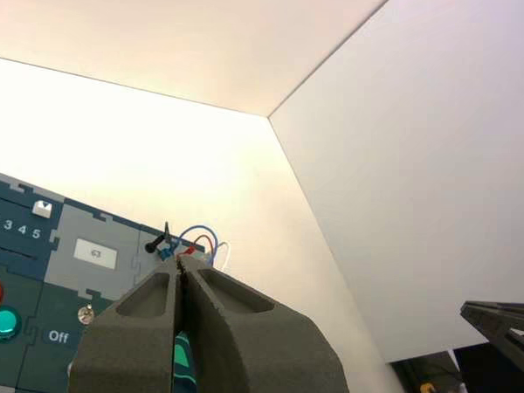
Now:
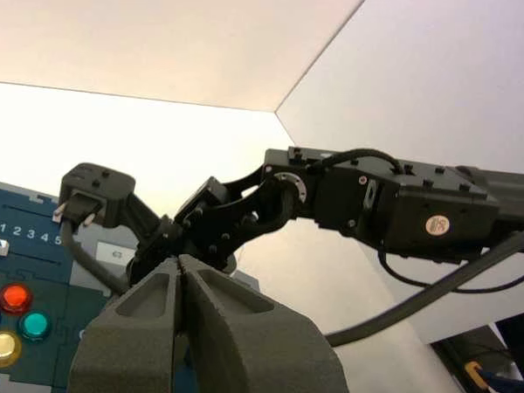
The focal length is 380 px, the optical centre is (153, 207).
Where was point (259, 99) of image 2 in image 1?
[255, 103]
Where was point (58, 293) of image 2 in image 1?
[31, 290]
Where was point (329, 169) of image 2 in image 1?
moved
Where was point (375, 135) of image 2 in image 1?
[364, 154]
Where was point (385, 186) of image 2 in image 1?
moved
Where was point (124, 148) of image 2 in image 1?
[113, 140]
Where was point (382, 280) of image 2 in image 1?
[353, 297]
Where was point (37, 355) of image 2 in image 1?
[2, 354]
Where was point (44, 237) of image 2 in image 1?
[22, 229]
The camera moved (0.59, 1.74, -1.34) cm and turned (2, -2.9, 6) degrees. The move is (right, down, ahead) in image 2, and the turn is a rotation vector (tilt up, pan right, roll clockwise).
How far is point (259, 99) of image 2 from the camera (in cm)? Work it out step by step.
Same point in image 1: (255, 103)
Lens distortion: small
Corrected for the turn = (255, 103) rotated by (-2, 2.9, -6) degrees = (264, 105)
Shift in y = 105 - 99 = 6 px, too small to triangulate
Estimated depth ≈ 91.9 cm
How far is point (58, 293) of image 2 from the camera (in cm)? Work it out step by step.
Same point in image 1: (31, 290)
Lens distortion: small
Corrected for the turn = (31, 290) rotated by (-2, 2.9, -6) degrees = (61, 314)
Shift in y = 314 - 293 = 21 px
Pixels from centre = 314 - 207 = 107 px
Depth = (focal length × move down - pixels from centre × move ahead) / shift = (380 × 1.74 - 107 × (-1.34)) / 21 = (661.2 - (-143.38)) / 21 = 804.58 / 21 = 38.3 cm
